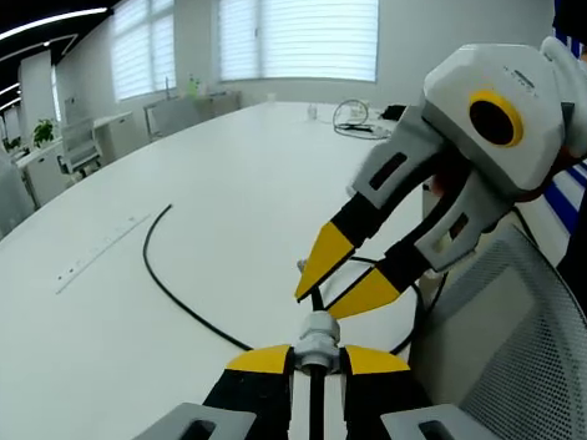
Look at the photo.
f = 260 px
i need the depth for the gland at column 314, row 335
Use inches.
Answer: ~4.9 inches
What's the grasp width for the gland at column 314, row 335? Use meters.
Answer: ~0.021 meters
